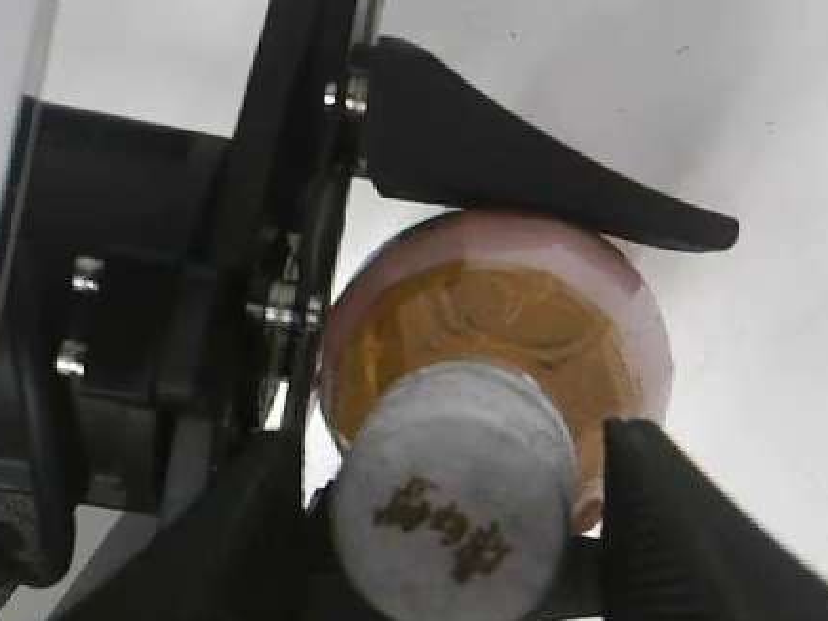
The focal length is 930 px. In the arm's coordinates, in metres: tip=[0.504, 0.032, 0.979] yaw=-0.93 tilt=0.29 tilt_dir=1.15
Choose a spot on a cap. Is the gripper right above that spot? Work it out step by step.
Cap: pixel (452, 528)
Going straight down, the gripper lands at: (456, 496)
Offset right in the image ~ 0.001 m
Offset up in the image ~ 0.003 m
Image right, in the arm's axes = (cos(yaw), sin(yaw)) = (cos(-0.93), sin(-0.93)) = (0.598, -0.802)
Image up, in the arm's axes = (-sin(yaw), cos(yaw)) = (0.802, 0.598)
Move = offset right * image right + offset up * image up = 0.001 * (0.598, -0.802) + 0.003 * (0.802, 0.598) = (0.003, 0.001) m
New position = tip + move = (0.504, 0.032) + (0.003, 0.001) = (0.507, 0.033) m
Length of the move = sqrt(0.003**2 + 0.001**2) = 0.003 m
Lined up (within 0.02 m)? 0.003 < 0.02, so yes
